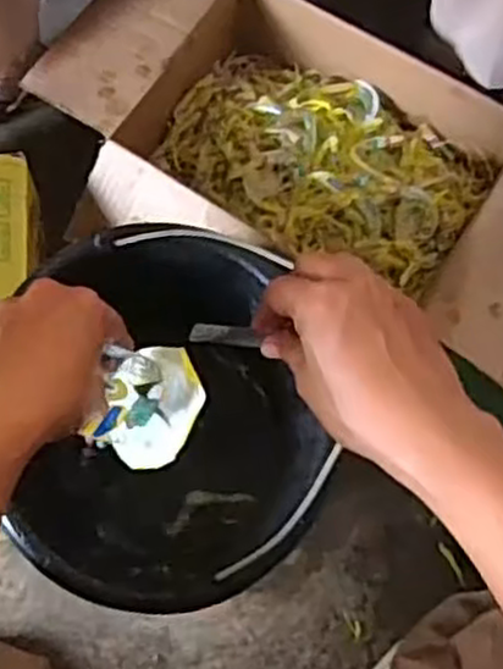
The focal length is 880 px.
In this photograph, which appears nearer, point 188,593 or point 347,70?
point 188,593

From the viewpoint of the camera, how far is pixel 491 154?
890mm

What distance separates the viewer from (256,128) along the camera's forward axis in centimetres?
88.2

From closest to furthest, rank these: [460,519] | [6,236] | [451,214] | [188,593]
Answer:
1. [460,519]
2. [188,593]
3. [6,236]
4. [451,214]

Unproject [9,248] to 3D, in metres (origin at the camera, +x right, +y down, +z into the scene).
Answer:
(-0.217, -0.077, 0.768)

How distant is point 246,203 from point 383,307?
18.74 inches

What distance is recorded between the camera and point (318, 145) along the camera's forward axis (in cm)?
88.1

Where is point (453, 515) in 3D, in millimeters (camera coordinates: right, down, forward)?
(86, 77, 396)

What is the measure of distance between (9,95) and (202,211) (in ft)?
0.867

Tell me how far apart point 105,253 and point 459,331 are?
0.315 metres

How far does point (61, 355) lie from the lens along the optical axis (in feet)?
1.351

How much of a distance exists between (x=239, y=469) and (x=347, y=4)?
0.653 metres

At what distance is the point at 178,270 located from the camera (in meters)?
0.679

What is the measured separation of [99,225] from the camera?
0.835 metres

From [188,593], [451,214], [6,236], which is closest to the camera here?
[188,593]

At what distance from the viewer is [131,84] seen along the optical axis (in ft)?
2.701

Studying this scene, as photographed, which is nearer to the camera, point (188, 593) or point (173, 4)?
point (188, 593)

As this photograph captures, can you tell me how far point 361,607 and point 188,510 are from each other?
0.183 meters

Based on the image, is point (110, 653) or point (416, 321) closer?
point (416, 321)

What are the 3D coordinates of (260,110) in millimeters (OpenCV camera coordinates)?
(10, -231, 892)

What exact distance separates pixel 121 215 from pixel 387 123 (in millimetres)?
302

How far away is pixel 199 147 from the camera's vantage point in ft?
2.958

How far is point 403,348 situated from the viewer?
41.4 centimetres
